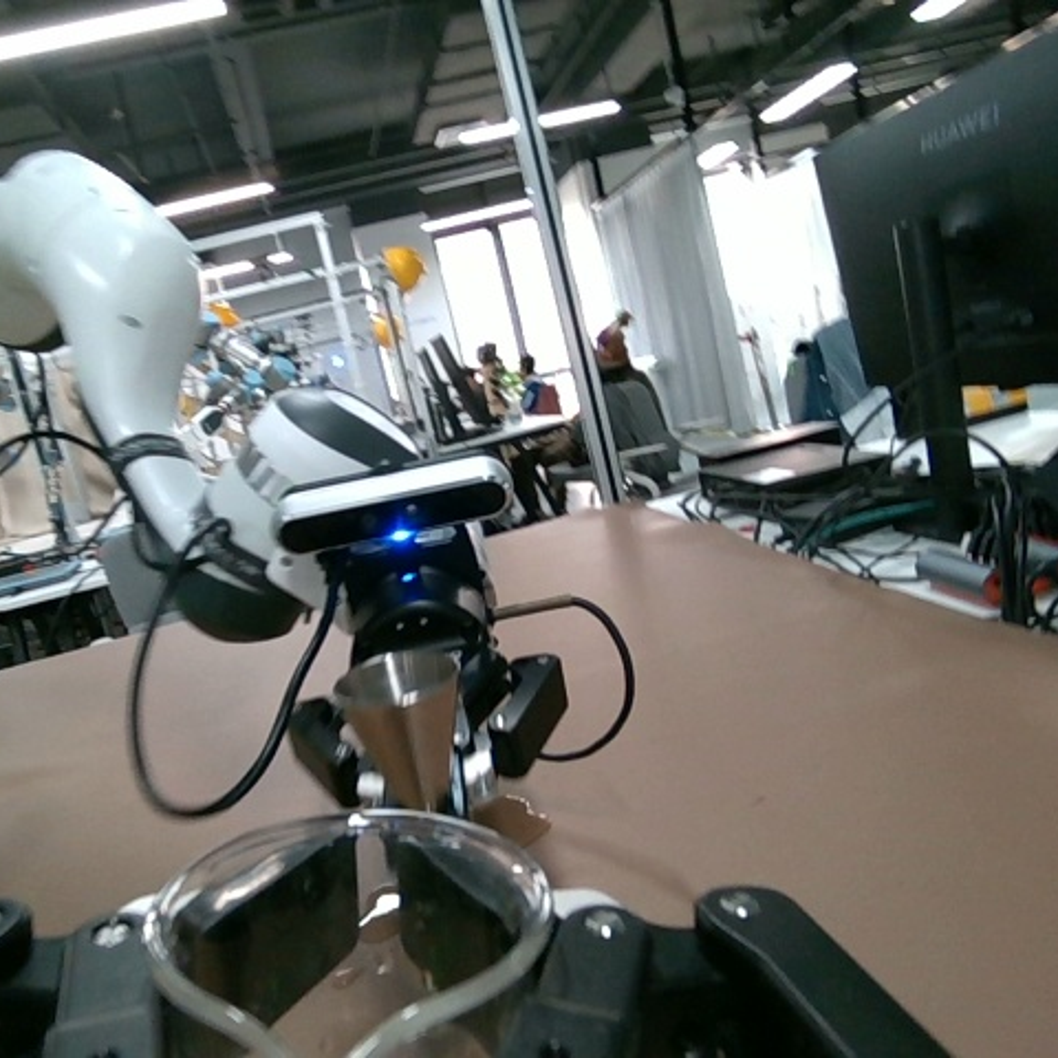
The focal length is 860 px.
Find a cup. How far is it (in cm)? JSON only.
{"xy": [362, 935], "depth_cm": 14.3}
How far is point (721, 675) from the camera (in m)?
0.678
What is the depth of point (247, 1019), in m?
0.089
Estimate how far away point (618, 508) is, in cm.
148.0
